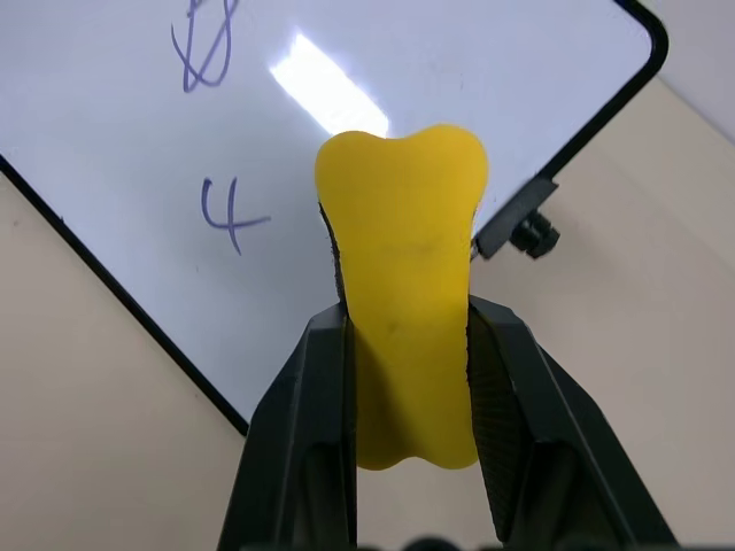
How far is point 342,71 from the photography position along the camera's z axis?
0.158 m

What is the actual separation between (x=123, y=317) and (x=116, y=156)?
2.38 inches

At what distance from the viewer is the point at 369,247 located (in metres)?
0.089

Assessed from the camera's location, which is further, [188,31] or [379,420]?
[188,31]

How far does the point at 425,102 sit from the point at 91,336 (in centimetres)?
14.7

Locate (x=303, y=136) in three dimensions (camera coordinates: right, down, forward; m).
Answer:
(-0.021, -0.050, 0.161)

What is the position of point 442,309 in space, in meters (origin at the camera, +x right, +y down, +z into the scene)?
(0.016, 0.007, 0.090)

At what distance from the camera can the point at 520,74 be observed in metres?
0.150

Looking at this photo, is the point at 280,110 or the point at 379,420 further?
the point at 280,110

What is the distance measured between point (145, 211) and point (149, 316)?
0.039 m

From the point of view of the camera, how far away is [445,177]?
0.089m

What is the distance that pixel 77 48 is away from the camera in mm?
168

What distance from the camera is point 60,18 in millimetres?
168

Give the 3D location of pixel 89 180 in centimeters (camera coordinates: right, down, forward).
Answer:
(-10.3, -3.6, 17.0)

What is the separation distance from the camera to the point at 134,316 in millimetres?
170

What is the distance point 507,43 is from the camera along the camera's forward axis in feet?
0.493

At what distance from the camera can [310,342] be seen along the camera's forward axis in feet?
0.260

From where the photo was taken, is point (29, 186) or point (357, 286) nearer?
point (357, 286)

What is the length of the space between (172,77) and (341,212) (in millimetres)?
116

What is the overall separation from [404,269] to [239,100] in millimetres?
110

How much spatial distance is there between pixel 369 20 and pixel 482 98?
0.048 metres
